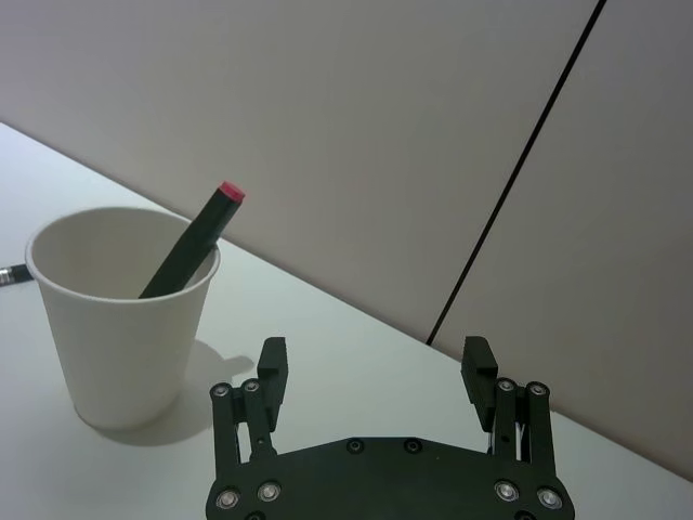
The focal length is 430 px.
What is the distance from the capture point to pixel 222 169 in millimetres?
425

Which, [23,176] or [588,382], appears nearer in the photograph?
[588,382]

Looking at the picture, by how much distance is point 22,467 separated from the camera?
0.745ft

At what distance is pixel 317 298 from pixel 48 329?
0.22 meters

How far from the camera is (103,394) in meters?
0.23

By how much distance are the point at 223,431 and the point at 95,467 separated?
0.16 metres

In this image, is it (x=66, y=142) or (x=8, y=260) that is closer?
(x=8, y=260)

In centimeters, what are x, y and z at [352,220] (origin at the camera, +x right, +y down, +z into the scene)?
(0.4, -3.7, 39.3)

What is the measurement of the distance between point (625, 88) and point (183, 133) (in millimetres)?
377

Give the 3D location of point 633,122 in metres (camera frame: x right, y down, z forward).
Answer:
(0.190, -0.091, 0.280)

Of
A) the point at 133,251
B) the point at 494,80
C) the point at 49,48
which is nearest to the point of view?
the point at 133,251

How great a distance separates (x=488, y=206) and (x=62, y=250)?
11.48 inches

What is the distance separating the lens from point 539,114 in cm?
29.9

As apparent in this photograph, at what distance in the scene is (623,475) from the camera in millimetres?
344

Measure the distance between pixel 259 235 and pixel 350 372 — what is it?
17.7cm

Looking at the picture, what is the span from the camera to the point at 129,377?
0.22 meters

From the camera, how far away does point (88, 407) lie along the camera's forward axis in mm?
244

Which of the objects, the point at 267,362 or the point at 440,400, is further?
the point at 440,400

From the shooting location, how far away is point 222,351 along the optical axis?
33.0 cm

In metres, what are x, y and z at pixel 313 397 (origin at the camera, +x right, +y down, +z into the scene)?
(-0.026, 0.103, 0.318)

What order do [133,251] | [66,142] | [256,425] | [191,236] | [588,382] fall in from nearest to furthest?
[256,425] < [191,236] < [133,251] < [588,382] < [66,142]

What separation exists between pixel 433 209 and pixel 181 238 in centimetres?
20.9

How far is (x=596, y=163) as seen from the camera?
0.30m
